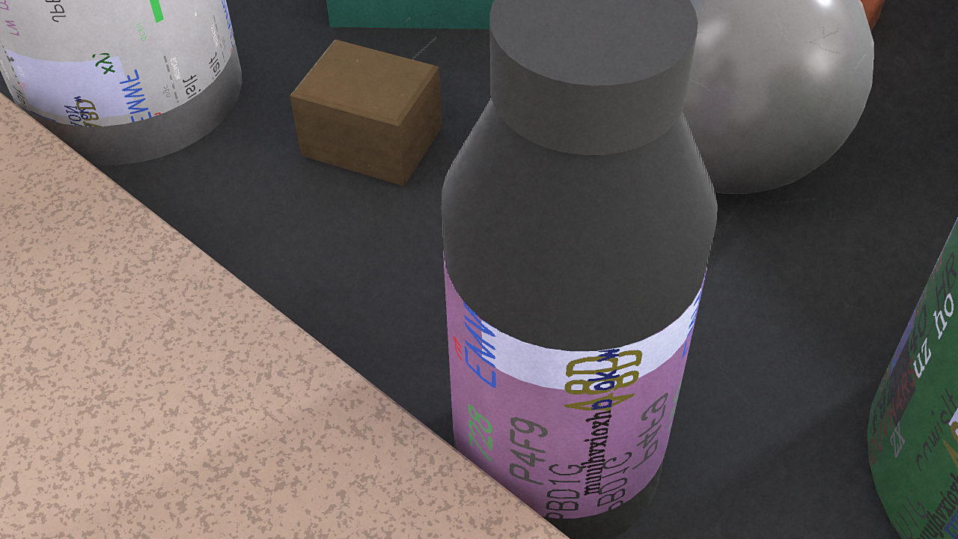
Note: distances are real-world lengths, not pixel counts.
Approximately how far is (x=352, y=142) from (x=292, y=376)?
9.0cm

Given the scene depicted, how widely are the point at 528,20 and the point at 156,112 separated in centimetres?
17.7

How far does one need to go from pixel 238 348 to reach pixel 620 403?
0.292 ft

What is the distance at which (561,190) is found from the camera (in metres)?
0.165

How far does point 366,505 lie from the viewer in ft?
0.703

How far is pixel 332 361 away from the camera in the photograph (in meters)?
0.236

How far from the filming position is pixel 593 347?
18.1 centimetres

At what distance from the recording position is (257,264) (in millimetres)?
291

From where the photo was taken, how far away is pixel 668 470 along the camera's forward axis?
0.820ft

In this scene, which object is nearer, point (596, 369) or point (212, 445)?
point (596, 369)

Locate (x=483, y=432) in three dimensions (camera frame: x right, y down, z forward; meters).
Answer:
(0.001, 0.032, 0.214)

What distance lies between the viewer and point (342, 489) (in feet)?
0.710

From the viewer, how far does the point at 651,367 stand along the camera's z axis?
192 mm

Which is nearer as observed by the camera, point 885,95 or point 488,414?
point 488,414

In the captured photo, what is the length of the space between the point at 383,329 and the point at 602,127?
133mm

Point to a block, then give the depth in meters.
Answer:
[367,111], 0.293 meters

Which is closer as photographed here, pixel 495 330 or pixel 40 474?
pixel 495 330

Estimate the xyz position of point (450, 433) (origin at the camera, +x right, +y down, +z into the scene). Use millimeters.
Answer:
(-7, 38, 257)
